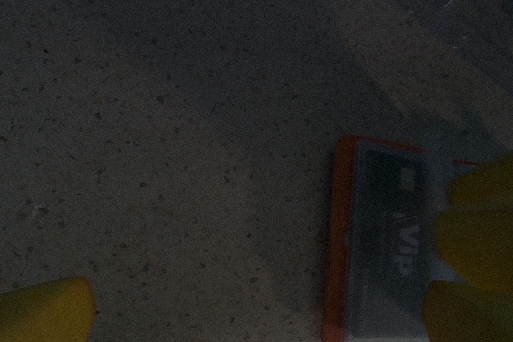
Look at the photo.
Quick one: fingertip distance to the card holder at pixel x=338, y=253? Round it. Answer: 8 centimetres.
